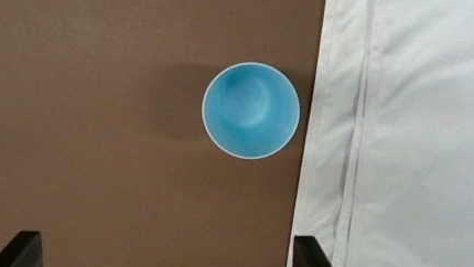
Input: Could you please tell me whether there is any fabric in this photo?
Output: Yes, there is.
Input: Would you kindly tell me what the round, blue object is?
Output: It looks like a cup, seen from above.
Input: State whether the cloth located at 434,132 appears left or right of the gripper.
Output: right
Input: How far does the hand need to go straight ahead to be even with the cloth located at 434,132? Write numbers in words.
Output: ten inches
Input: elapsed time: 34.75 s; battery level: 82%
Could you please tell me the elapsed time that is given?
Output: The elapsed time is 34.75 s.
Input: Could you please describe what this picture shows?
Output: A light blue cup is seen from above on a brown surface, with white cloth along the right side and dark gripper tips at the bottom edge.
